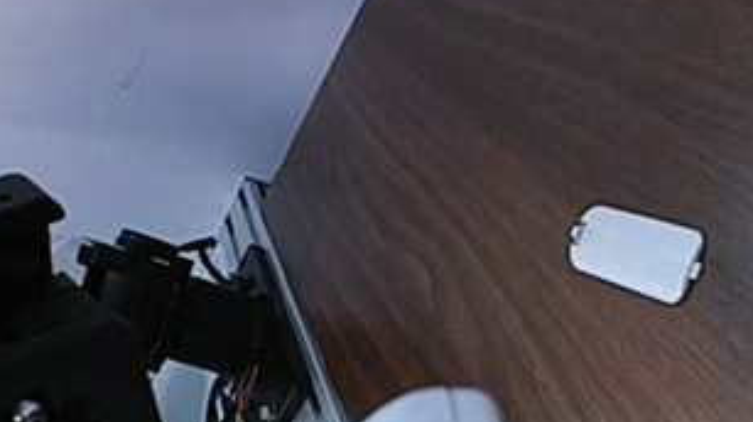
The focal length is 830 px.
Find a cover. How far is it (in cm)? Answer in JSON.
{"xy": [636, 251], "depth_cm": 30.1}
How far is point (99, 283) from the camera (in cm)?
51.9
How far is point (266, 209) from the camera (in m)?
0.71
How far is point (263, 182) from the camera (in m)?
0.77
